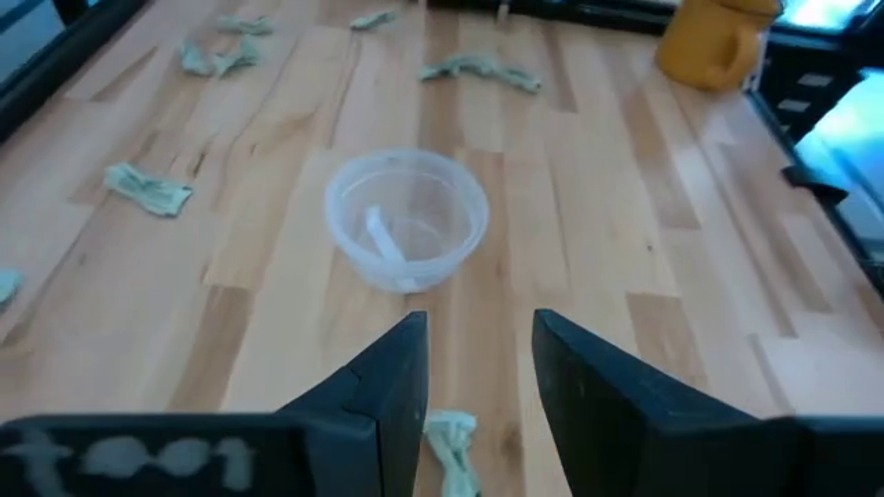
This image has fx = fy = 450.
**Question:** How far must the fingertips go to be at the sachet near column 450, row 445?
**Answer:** ~16.8cm

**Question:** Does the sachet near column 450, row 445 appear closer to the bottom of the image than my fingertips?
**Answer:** yes

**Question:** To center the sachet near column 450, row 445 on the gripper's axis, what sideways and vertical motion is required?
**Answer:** 0.7cm left, 13.3cm down

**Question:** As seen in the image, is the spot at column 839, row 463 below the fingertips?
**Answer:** yes

